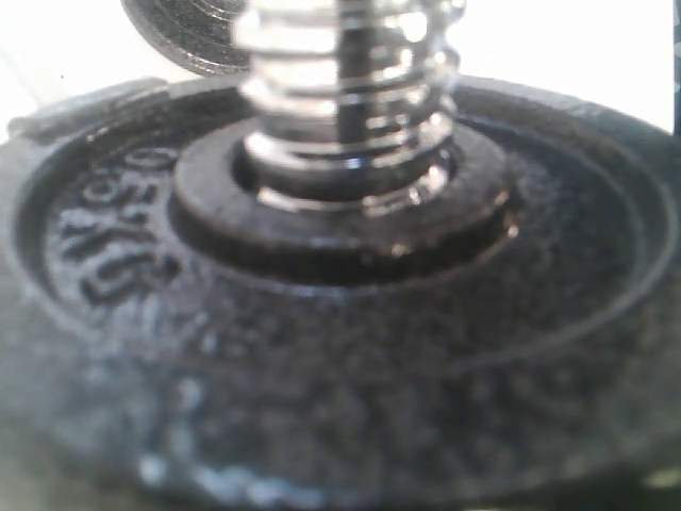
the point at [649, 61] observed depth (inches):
12
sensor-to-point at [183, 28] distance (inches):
10
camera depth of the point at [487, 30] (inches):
11
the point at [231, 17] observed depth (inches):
10
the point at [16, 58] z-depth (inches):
9
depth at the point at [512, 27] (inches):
11
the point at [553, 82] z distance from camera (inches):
11
